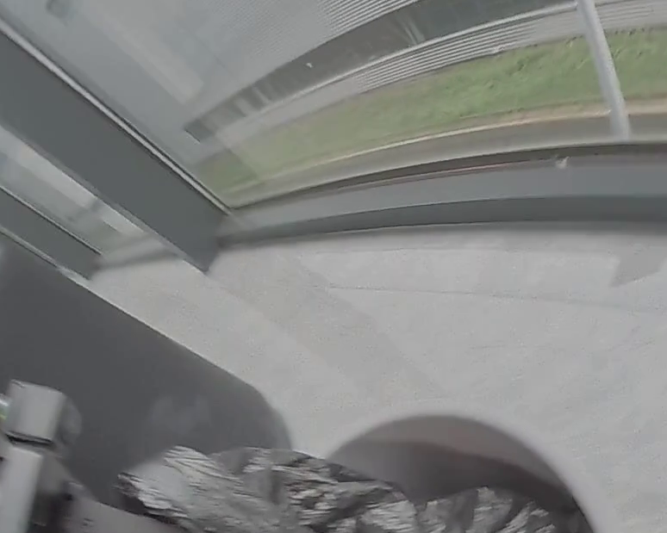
Query: Looking at this photo, is the spot at pixel [402, 343] or the spot at pixel [385, 184] farther from where the picture was taken? Reply in plain English.
Result: I think the spot at pixel [385, 184].
Query: camera to the spot at pixel [499, 4] distance pls
Reply in plain English.
Result: Looks like 45.5 cm.
Query: If you stretched a string from the spot at pixel [385, 184] straight to the spot at pixel [499, 4], how long would it be? Reply in plain English.
Result: I'd say 38.2 cm.
Query: Between the spot at pixel [227, 201] and the spot at pixel [515, 266], how far is it? Reply in plain English.
Result: Looks like 82.1 cm.
Query: Tell me: the spot at pixel [153, 61] or the spot at pixel [515, 266], which is nearer the camera? Reply in plain English.
Result: Pretty sure it's the spot at pixel [515, 266].
Query: I'd like the distance from the camera to the spot at pixel [227, 201]. Reply in plain English.
Result: About 118.8 cm from the camera.
Query: Work out how far the spot at pixel [224, 135] is from the spot at pixel [153, 61]. Reply in plain English.
Result: Estimated: 19.8 cm.
